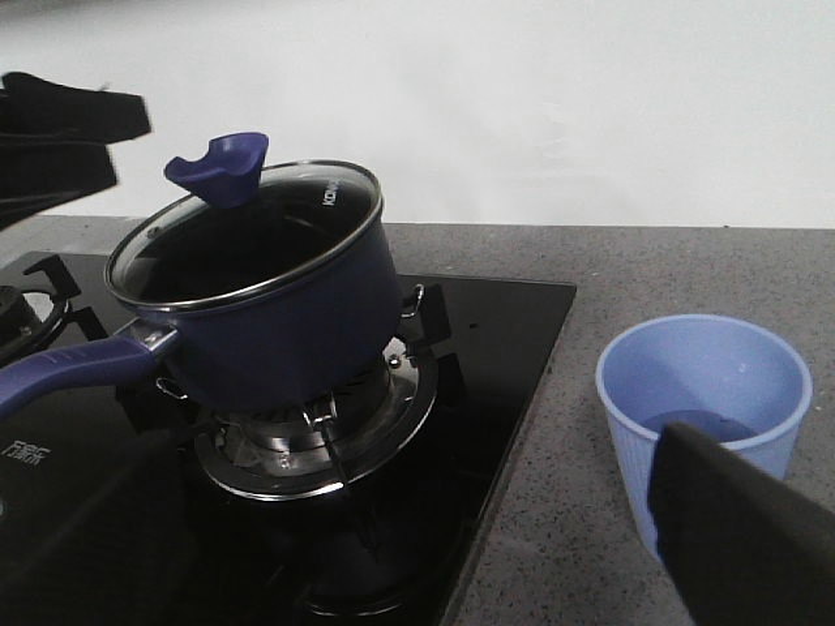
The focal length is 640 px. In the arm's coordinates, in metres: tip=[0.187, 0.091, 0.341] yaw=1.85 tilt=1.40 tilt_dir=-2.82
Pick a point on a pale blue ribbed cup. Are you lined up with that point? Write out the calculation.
Pale blue ribbed cup: pixel (702, 365)
Going straight down, the gripper lands: below the picture
Gap right in the picture ≈ 0.107 m
Gap up in the picture ≈ 0.163 m
Picture right, in the arm's axes = (cos(yaw), sin(yaw)) = (cos(1.85), sin(1.85)) = (-0.276, 0.961)
Picture up, in the arm's axes = (-sin(yaw), cos(yaw)) = (-0.961, -0.276)
Move = gap right × picture right + gap up × picture up = 0.107 × (-0.276, 0.961) + 0.163 × (-0.961, -0.276) = (-0.186, 0.058) m
Target = tip + move = (0.187, 0.091) + (-0.186, 0.058) = (0.001, 0.149) m
Distance to move = √((-0.186)² + 0.058²) = 0.195 m
Lined up (within 0.02 m)? 0.195 ≥ 0.02, so no
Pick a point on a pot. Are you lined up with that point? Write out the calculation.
Pot: pixel (256, 283)
Going straight down, the gripper lands: below the picture
Gap right in the picture ≈ -0.098 m
Gap up in the picture ≈ 0.200 m
Picture right, in the arm's axes = (cos(yaw), sin(yaw)) = (cos(1.85), sin(1.85)) = (-0.276, 0.961)
Picture up, in the arm's axes = (-sin(yaw), cos(yaw)) = (-0.961, -0.276)
Move = gap right × picture right + gap up × picture up = -0.098 × (-0.276, 0.961) + 0.200 × (-0.961, -0.276) = (-0.165, -0.149) m
Target = tip + move = (0.187, 0.091) + (-0.165, -0.149) = (0.022, -0.058) m
Distance to move = √((-0.165)² + (-0.149)²) = 0.222 m
Lined up (within 0.02 m)? 0.222 ≥ 0.02, so no
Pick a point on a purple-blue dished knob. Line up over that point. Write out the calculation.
Purple-blue dished knob: pixel (225, 179)
Going straight down, the gripper lands: below the picture
Gap right in the picture ≈ -0.115 m
Gap up in the picture ≈ 0.263 m
Picture right, in the arm's axes = (cos(yaw), sin(yaw)) = (cos(1.85), sin(1.85)) = (-0.276, 0.961)
Picture up, in the arm's axes = (-sin(yaw), cos(yaw)) = (-0.961, -0.276)
Move = gap right × picture right + gap up × picture up = -0.115 × (-0.276, 0.961) + 0.263 × (-0.961, -0.276) = (-0.221, -0.183) m
Target = tip + move = (0.187, 0.091) + (-0.221, -0.183) = (-0.034, -0.092) m
Distance to move = √((-0.221)² + (-0.183)²) = 0.287 m
Lined up before the move (within 0.02 m)? 0.287 ≥ 0.02, so no
